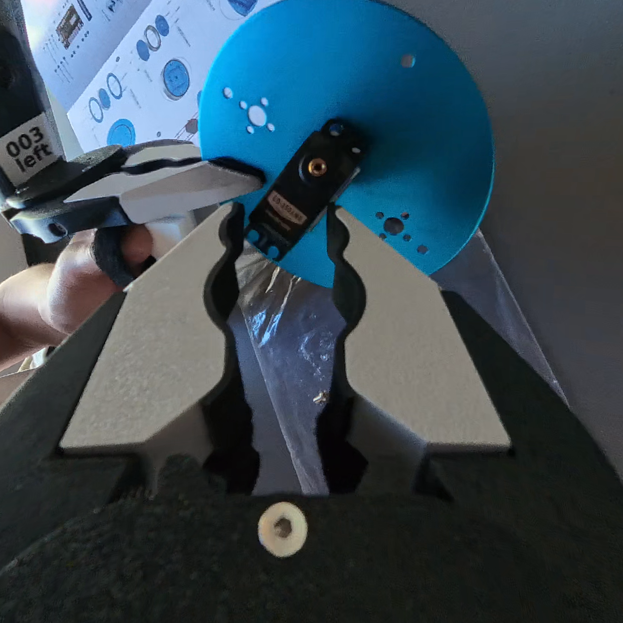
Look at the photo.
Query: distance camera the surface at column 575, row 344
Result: Roughly 22.1 cm.
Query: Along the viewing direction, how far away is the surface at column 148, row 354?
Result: Roughly 7.9 cm.
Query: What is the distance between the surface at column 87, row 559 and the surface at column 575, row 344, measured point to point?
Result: Roughly 23.5 cm.
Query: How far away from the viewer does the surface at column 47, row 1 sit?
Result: Roughly 37.4 cm.
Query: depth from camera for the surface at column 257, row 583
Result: Roughly 5.0 cm.
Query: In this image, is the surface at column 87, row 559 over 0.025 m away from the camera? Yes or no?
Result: Yes.
